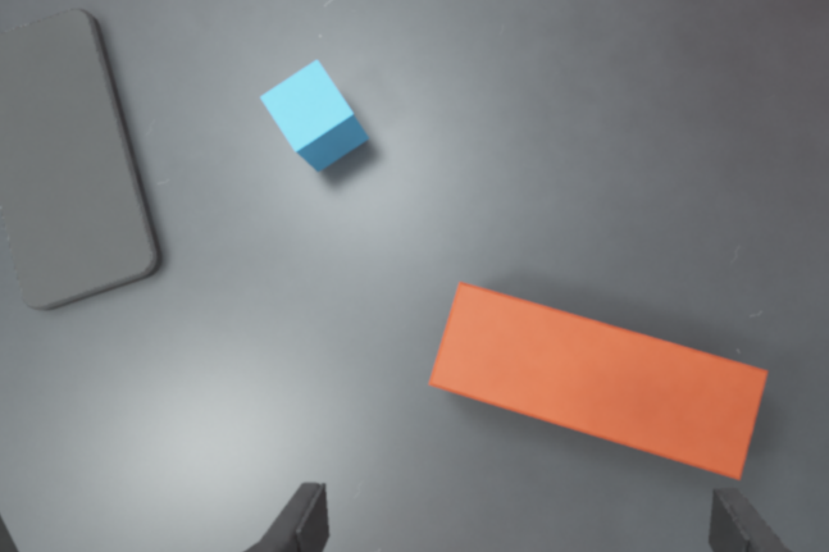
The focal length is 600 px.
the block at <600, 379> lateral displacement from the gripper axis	Right: 1.5 inches.
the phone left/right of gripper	Left.
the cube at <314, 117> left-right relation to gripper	Left.
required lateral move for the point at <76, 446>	Left.
